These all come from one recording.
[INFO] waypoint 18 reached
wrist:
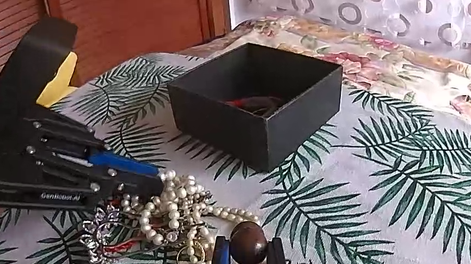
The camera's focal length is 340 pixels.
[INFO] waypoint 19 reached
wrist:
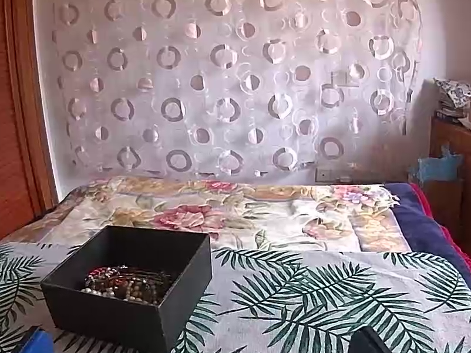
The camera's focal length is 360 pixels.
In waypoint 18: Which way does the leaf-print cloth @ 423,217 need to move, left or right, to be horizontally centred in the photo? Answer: Left.
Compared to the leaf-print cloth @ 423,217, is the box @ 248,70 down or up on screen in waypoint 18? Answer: Up.
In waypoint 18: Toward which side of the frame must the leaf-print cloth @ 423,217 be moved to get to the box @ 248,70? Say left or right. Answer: Left.
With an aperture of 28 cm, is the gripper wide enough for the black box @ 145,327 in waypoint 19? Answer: Yes.
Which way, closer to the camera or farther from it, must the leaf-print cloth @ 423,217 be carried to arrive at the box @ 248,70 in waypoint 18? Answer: Farther.
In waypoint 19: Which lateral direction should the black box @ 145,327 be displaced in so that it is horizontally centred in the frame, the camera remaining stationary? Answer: Right.
